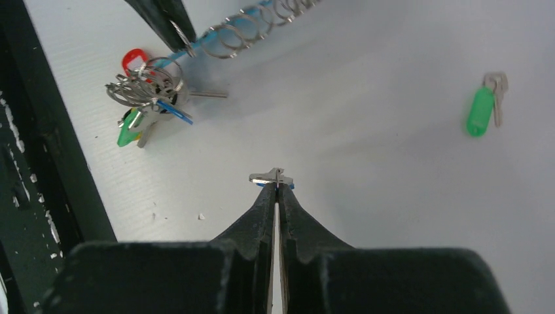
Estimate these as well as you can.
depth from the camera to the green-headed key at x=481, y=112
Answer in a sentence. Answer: The distance from the camera to the green-headed key at x=481, y=112 is 263 mm.
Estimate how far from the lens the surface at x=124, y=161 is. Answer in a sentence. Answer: In this image, the depth of the surface at x=124, y=161 is roughly 237 mm.
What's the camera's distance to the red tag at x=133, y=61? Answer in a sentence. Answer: The range from the camera to the red tag at x=133, y=61 is 241 mm.
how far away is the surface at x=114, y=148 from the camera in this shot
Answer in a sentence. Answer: From the viewpoint of this photo, the surface at x=114, y=148 is 237 mm away.
